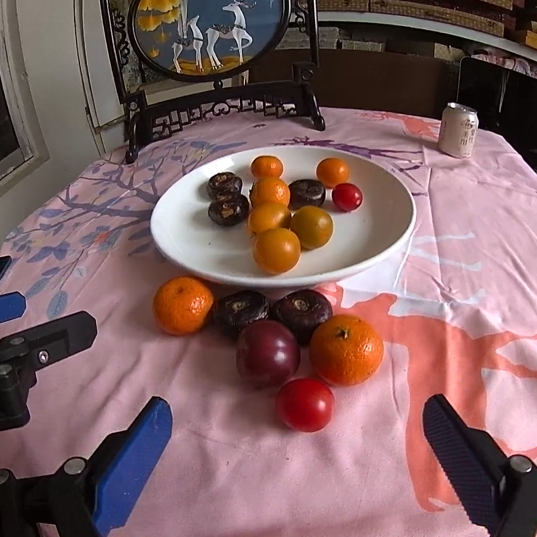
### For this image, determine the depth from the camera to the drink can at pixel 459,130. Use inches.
16.0 inches.

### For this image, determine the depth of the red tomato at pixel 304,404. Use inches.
6.4 inches.

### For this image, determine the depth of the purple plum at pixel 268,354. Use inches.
6.9 inches.

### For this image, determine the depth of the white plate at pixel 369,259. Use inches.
8.6 inches.

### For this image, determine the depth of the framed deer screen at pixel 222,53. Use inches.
17.2 inches.

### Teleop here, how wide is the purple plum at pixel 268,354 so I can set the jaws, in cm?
3.8 centimetres.

